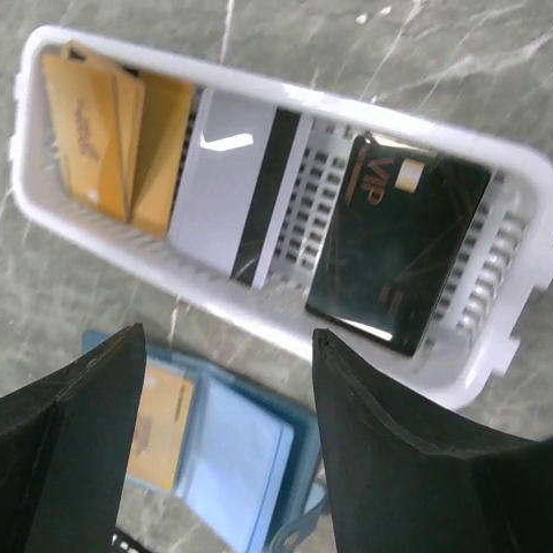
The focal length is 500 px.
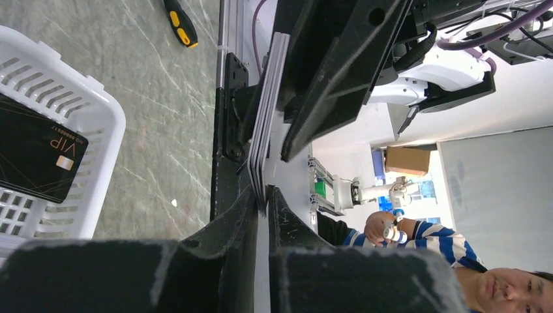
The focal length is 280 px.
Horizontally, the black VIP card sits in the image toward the left.
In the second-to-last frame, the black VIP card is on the right.
